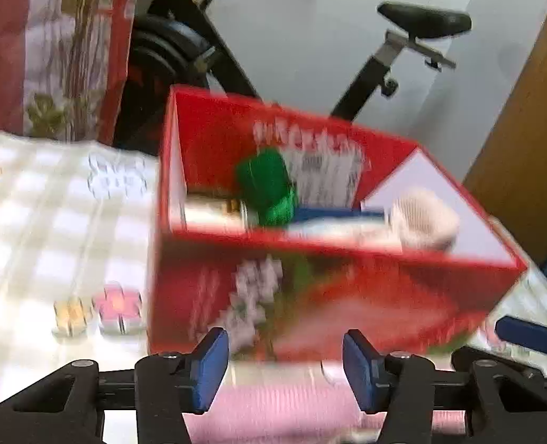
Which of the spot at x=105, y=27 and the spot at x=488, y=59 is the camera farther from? The spot at x=488, y=59.
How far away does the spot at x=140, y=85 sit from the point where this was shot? 103.4cm.
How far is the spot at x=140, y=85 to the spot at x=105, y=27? 29.4cm.
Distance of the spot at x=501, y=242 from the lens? 32.8cm.
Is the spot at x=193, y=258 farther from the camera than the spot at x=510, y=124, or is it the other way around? The spot at x=510, y=124.
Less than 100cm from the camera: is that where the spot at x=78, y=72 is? Yep.
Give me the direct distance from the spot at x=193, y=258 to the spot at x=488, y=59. 103.4cm.
